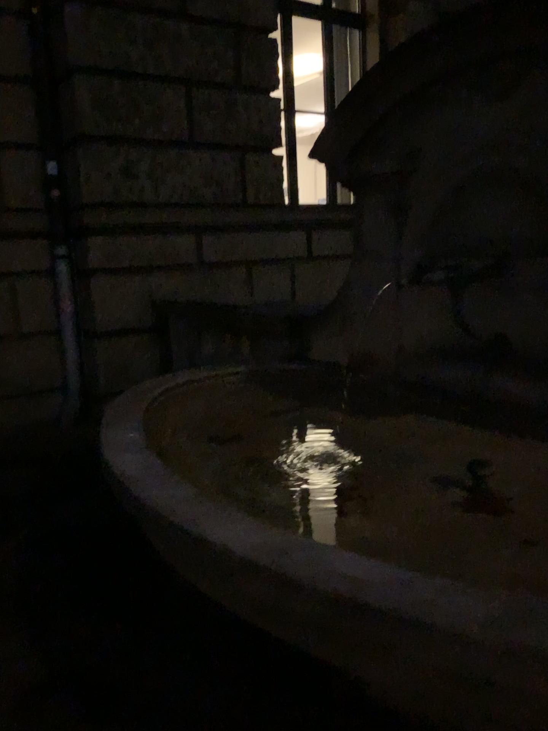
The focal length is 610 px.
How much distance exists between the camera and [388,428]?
2945 mm

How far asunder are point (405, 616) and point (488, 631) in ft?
0.47

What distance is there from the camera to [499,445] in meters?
2.55

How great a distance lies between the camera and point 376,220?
2.82 metres

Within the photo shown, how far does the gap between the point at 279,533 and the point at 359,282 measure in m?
1.81

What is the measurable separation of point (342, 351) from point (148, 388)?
1.00 m

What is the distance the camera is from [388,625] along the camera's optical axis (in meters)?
1.16

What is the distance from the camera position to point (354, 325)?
308cm

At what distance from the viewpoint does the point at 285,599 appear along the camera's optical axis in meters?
1.31

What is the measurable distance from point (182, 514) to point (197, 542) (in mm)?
81

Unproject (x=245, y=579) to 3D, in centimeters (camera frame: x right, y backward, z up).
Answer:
(-6, -140, -51)

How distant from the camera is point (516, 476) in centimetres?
254

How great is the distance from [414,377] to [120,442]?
1388 mm

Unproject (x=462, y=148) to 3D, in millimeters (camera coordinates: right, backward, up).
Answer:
(757, -2436, 834)

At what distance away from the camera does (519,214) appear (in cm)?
235

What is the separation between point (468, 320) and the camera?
8.50ft

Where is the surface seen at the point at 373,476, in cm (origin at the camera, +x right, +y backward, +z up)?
(51, -305, -60)
